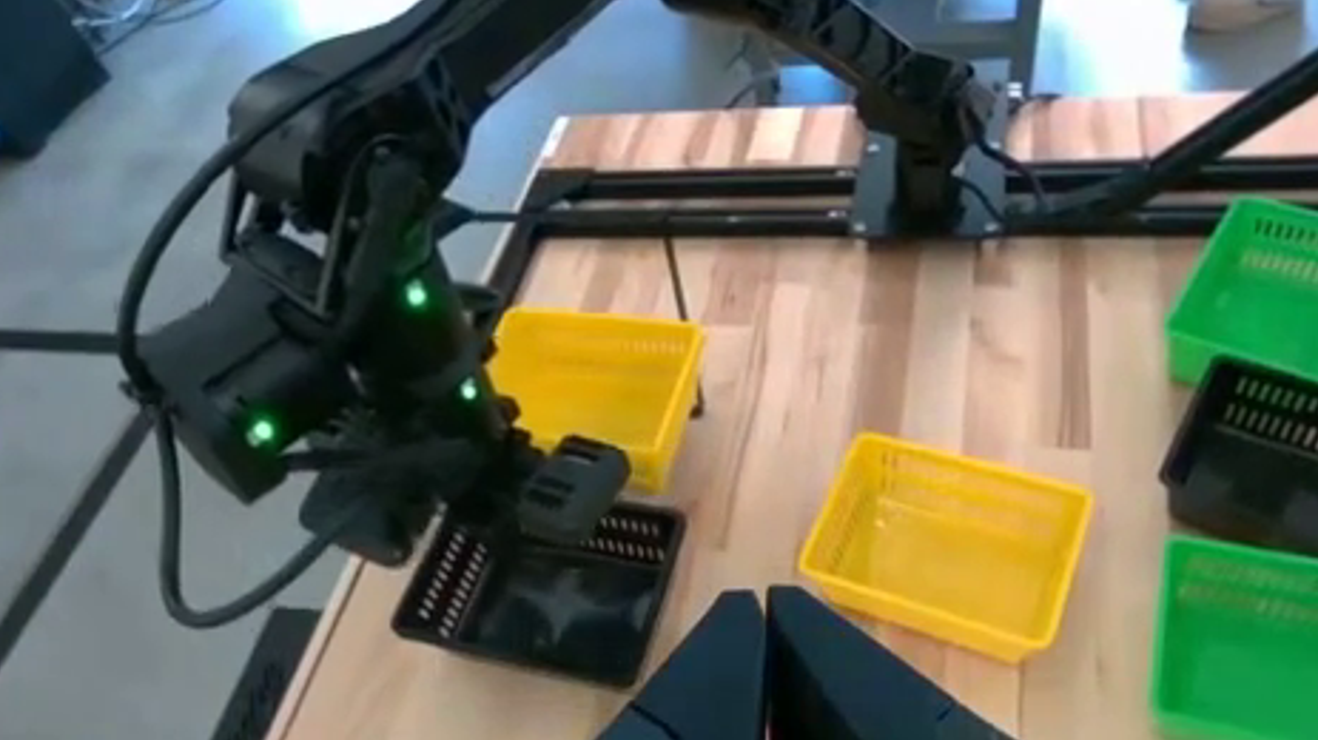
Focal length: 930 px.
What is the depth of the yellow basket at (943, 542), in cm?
62.0
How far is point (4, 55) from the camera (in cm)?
292.1
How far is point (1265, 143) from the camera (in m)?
0.779
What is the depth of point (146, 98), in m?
3.107
